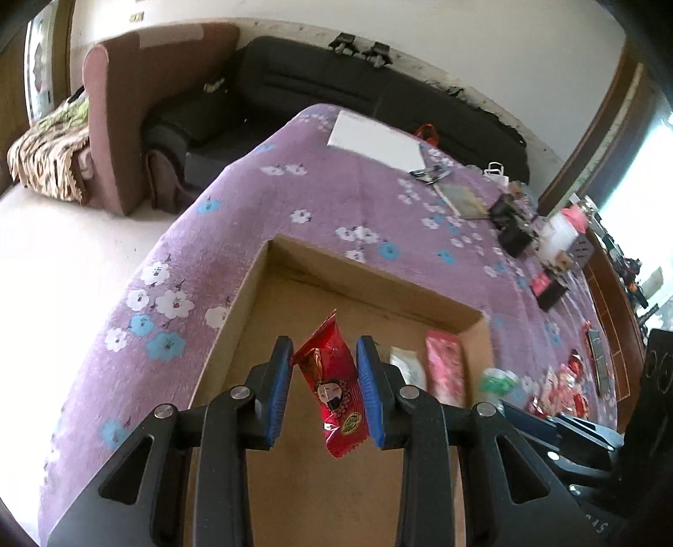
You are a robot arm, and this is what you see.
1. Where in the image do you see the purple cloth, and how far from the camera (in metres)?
(261, 198), 0.248 m
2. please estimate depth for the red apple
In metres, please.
I can't answer that: there isn't a red apple in the photo.
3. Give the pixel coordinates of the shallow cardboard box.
(370, 290)
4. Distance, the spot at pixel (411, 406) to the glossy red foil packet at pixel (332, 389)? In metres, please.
0.043 m
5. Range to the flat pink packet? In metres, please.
0.182 m
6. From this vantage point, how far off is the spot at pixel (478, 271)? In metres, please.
0.299 m
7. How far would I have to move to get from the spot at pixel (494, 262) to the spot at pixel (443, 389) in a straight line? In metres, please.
0.250 m
